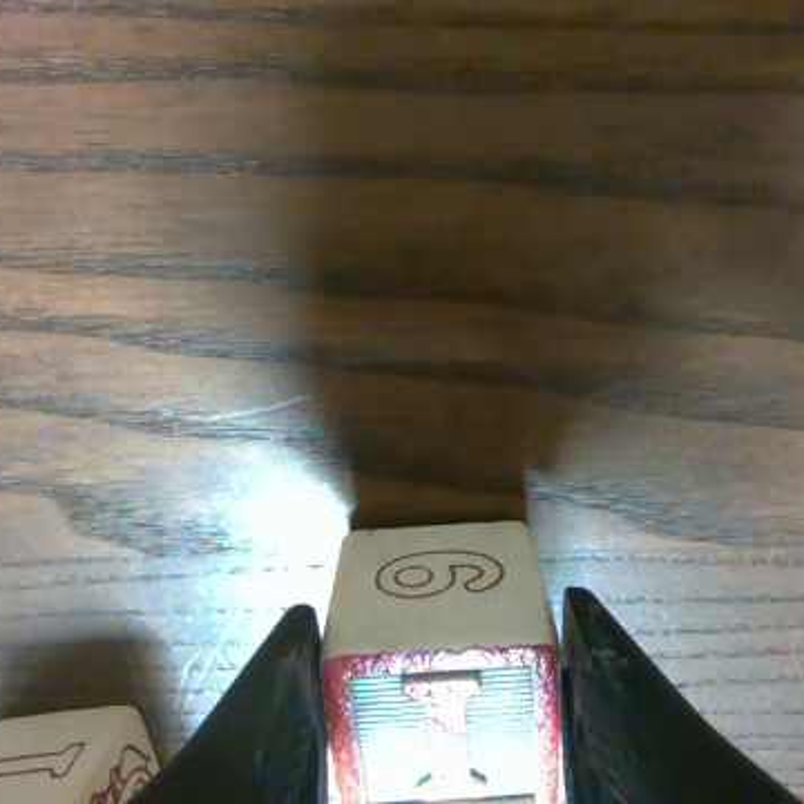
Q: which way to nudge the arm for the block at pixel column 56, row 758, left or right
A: left
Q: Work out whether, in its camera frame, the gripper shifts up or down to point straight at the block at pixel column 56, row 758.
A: down
